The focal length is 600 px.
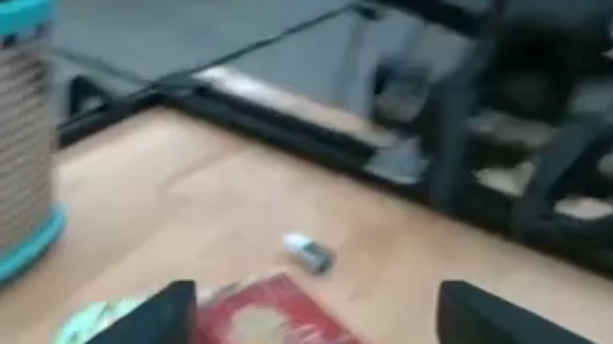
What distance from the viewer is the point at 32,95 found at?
15.14 inches

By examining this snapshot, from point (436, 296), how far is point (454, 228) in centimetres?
12.6

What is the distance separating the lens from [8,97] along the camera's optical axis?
0.36 m

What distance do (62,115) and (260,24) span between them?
3.59 meters

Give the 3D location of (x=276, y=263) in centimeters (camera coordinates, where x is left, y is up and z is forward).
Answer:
(2.7, -8.0, 51.8)

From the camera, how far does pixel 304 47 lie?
3.85 meters

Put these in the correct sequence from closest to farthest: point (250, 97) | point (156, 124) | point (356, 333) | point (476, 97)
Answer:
1. point (476, 97)
2. point (356, 333)
3. point (156, 124)
4. point (250, 97)

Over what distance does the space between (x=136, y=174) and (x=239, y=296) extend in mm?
208

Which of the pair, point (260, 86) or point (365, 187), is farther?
point (260, 86)

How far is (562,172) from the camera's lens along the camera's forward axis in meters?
0.34

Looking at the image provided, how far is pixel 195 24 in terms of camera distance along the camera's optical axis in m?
3.85

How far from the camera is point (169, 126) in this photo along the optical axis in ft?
2.29

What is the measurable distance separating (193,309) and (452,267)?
0.50m

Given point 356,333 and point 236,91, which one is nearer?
point 356,333

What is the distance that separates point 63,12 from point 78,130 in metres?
3.37

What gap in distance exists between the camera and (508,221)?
629mm

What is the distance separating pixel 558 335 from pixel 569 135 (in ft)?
0.97

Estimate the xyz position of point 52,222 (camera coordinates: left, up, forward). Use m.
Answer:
(0.201, -0.040, 0.458)

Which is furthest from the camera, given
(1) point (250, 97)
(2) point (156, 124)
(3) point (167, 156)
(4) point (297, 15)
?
(4) point (297, 15)

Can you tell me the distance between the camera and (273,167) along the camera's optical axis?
26.19 inches

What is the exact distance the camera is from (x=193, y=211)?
1.836ft

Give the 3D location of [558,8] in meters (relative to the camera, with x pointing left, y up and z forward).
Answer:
(-0.147, 0.096, 0.368)
